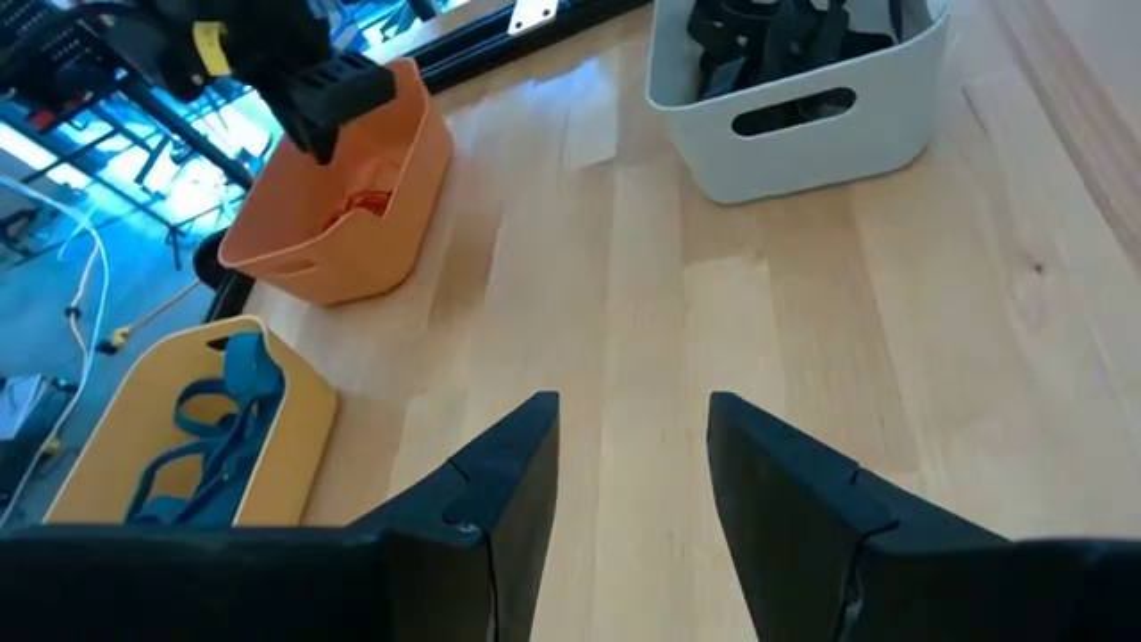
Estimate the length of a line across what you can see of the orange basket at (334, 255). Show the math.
Physical size ≈ 21.3 cm
Edge pixels: (296, 294), (418, 72)
Size in the image = √((418 − 296)² + (294 − 72)²) = 253 px
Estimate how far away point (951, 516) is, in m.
0.063
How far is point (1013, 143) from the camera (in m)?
0.285
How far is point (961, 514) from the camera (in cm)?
21.6
